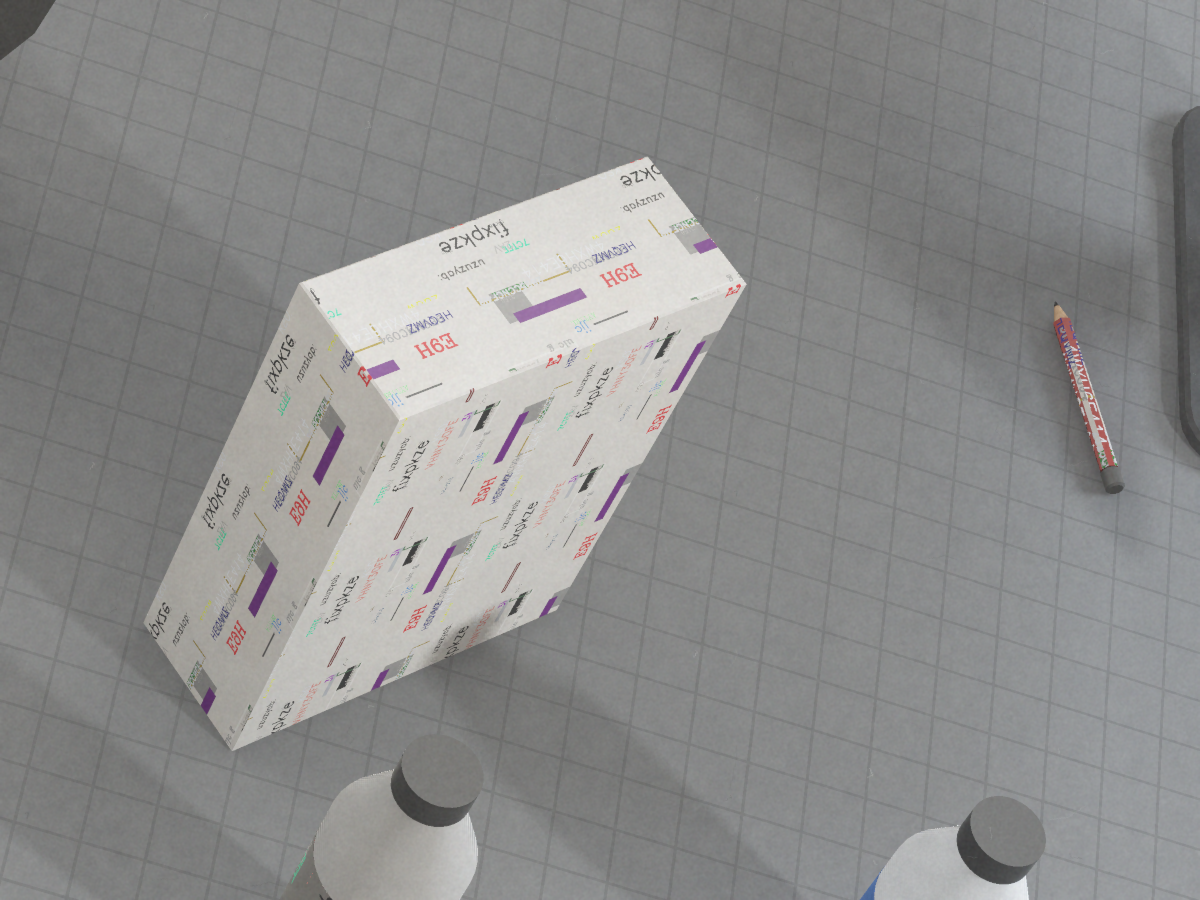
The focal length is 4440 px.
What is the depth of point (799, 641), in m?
1.84
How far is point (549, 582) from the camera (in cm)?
177.3
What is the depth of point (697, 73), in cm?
201.5
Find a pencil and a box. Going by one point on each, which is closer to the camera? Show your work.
Pencil: at (1087, 402), depth ≈ 196.4 cm
Box: at (437, 446), depth ≈ 158.7 cm
Compare the depths: 158.7 < 196.4
Closer to the camera: box
